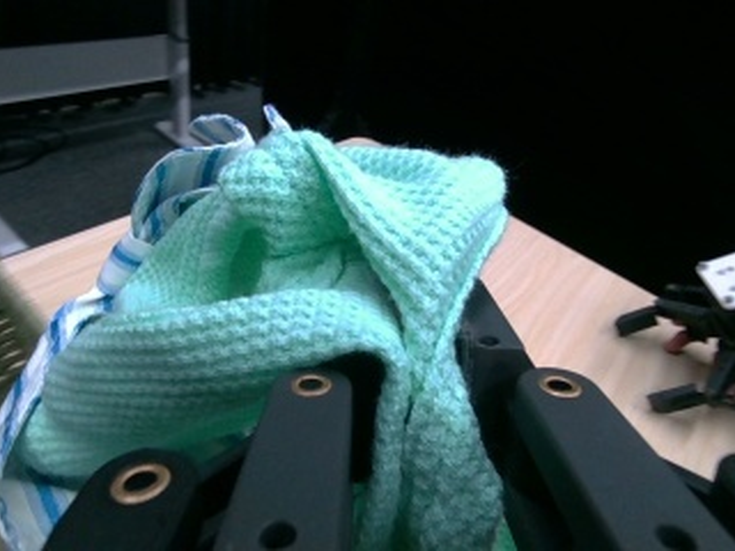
In the real scene, the point at (276, 315) and the point at (180, 115) are separated by 196.6 centimetres, point to point.
The point at (180, 115) is at a depth of 183.0 centimetres.
Measured from the camera, the point at (276, 315) sits behind the point at (304, 439) by 2.1 centimetres.
